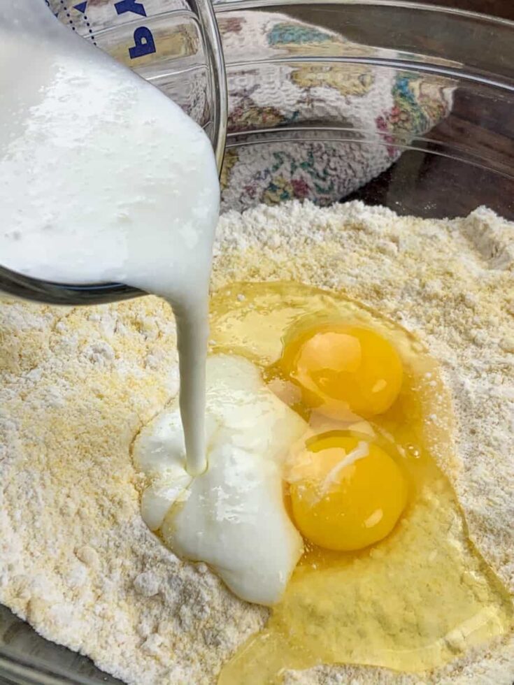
Question: How far is the raw egg at (343, 369) from me, looking through this camera? (in meters) Answer in a sentence.
Answer: Along the camera's viewing axis, the raw egg at (343, 369) is 0.353 m out.

Question: In this picture, how far from the camera is the point at (312, 549)? (in meters) Answer in a sentence.
Answer: The range from the camera to the point at (312, 549) is 0.334 m.

Question: Need depth of the point at (187, 555) from the camera. (in meters) Answer in a sentence.
Answer: Looking through the camera, the point at (187, 555) is about 0.324 m away.

Question: From where the camera sits, does the point at (336, 491) lie nearer than the point at (20, 226)?
Answer: No

Question: how far between the point at (312, 549) and the raw egg at (343, 369)
(in meters) Answer in a sentence.
Answer: The distance from the point at (312, 549) to the raw egg at (343, 369) is 0.059 m.

